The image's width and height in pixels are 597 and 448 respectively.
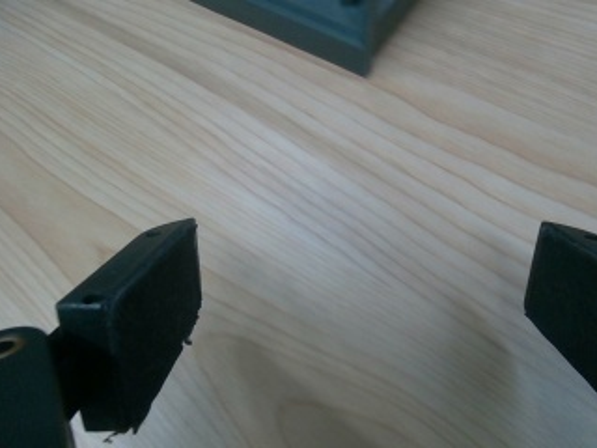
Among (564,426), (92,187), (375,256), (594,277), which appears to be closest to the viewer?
(594,277)

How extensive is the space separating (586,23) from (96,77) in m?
0.217

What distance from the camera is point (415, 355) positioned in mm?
108

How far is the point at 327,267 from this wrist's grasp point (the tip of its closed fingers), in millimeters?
15

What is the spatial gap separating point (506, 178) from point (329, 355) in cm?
8.3

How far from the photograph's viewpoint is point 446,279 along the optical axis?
11.7cm

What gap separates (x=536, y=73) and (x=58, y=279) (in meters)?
0.190

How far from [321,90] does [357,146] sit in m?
0.033

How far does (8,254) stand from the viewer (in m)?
0.138

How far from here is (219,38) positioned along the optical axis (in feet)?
0.618

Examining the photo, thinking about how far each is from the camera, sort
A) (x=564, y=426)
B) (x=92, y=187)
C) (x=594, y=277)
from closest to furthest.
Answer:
(x=594, y=277)
(x=564, y=426)
(x=92, y=187)

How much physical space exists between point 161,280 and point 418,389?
0.071m

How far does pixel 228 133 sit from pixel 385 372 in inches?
4.02

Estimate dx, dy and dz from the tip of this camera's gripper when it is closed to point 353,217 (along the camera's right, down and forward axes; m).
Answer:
(0.003, -0.009, 0.020)

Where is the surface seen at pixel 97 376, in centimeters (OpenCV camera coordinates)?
(-3.1, 2.4, 6.5)

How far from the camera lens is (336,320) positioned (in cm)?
11.5

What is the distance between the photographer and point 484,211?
127 millimetres

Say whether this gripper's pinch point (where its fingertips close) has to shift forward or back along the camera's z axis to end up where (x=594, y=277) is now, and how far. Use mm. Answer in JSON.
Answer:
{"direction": "back", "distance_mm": 42}

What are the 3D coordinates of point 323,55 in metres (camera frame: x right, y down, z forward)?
(0.011, -0.071, 0.169)

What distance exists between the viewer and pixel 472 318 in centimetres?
11.1

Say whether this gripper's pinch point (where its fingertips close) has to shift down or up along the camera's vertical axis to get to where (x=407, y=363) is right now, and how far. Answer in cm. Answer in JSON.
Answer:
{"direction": "down", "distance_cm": 3.1}

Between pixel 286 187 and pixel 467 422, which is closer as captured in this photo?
pixel 467 422

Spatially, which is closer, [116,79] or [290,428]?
[290,428]

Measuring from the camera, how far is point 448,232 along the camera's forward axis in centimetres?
12.5

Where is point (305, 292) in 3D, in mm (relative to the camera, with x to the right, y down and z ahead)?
(2, 20, 121)

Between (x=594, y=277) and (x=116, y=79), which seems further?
(x=116, y=79)

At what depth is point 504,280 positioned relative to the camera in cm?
11.5
